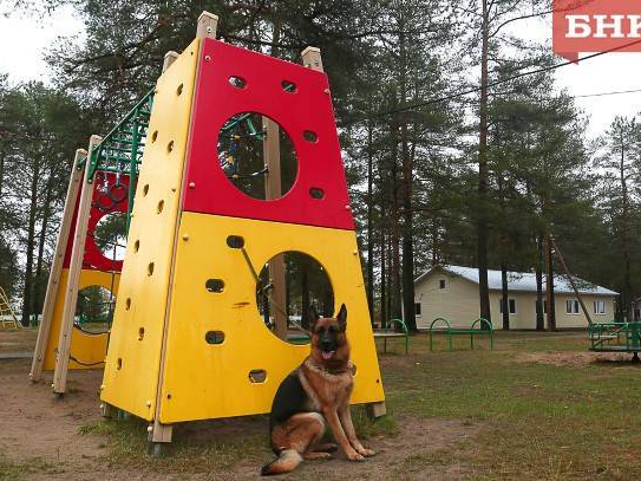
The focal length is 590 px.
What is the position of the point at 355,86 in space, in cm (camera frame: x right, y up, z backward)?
(73, 317, -1223)

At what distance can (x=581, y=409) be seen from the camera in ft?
22.4

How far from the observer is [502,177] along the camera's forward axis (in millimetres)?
25151

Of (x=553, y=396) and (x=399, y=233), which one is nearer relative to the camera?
(x=553, y=396)

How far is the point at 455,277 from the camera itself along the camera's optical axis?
3724 centimetres

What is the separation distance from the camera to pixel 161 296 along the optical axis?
5.10 m

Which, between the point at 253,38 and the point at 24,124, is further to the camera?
the point at 24,124

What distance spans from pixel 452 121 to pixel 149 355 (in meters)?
20.4

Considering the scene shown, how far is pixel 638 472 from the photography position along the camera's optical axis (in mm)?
4128

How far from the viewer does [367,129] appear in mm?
24271

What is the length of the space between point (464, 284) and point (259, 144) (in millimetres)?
27157

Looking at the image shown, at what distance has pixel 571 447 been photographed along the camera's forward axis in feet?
16.2

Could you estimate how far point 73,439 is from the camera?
5.71 metres

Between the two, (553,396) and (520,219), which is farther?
(520,219)

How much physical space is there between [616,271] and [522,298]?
784 centimetres

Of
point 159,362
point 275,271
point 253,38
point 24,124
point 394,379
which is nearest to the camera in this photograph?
point 159,362

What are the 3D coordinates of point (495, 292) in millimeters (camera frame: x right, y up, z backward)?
(10821, -3220, -36815)

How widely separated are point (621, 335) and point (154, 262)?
23974 millimetres

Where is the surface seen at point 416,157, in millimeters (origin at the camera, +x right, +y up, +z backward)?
(3925, 3394, -24352)

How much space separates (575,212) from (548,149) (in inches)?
127

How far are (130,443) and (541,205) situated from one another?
2466 cm

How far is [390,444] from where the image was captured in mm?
5300

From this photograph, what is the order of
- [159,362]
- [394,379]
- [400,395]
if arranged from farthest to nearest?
[394,379] > [400,395] > [159,362]
